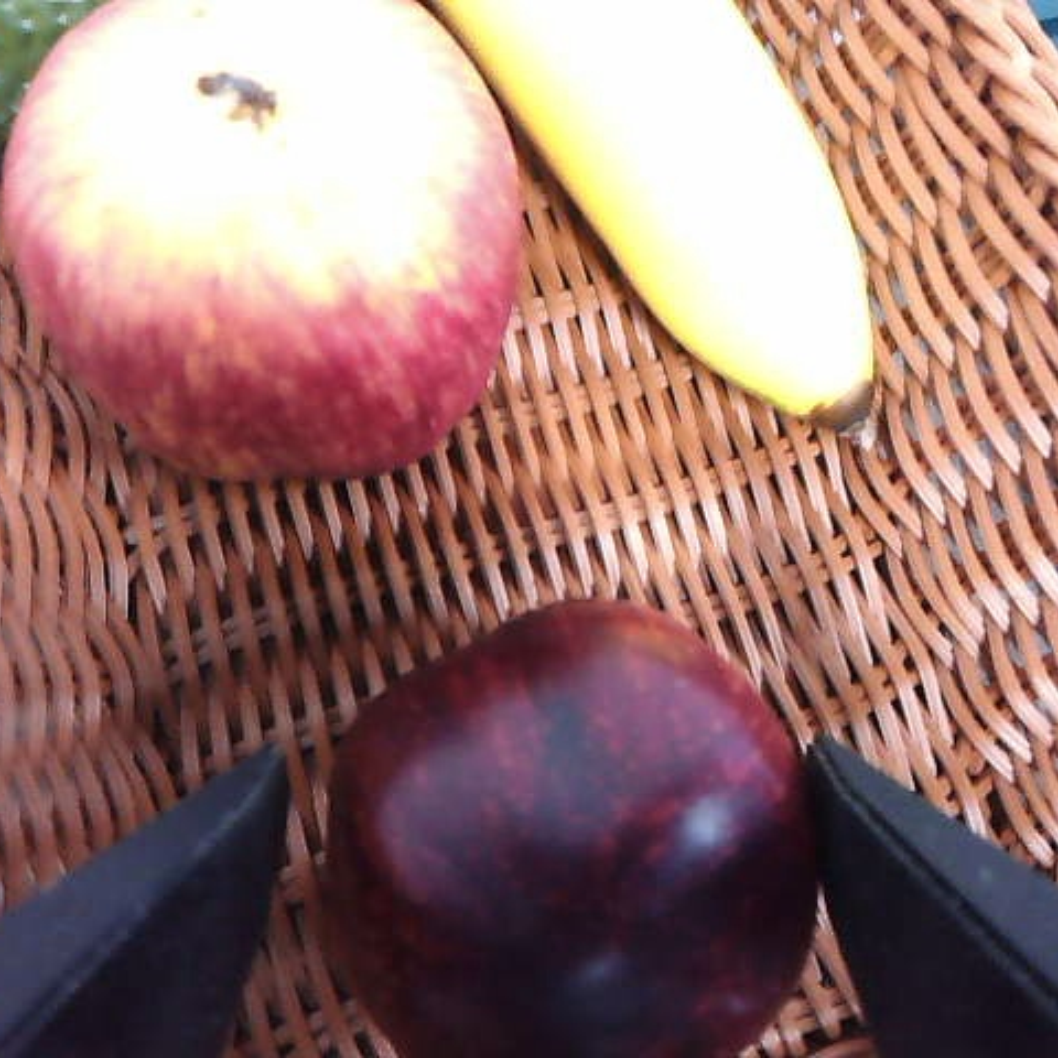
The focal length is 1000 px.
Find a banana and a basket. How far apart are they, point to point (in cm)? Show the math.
Banana: at (677, 186), depth ≈ 16.0 cm
Basket: at (975, 574), depth ≈ 16.9 cm
Offset in the image plane ≈ 8.1 cm
Depth offset = 16.9 - 16.0 = 0.9 cm
Straight-line distance = √(offset in the image plane² + depth offset²) = √(8.1² + 0.9²) = 8.1 cm
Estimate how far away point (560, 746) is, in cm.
10.9
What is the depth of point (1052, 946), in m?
0.08
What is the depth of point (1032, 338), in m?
0.16
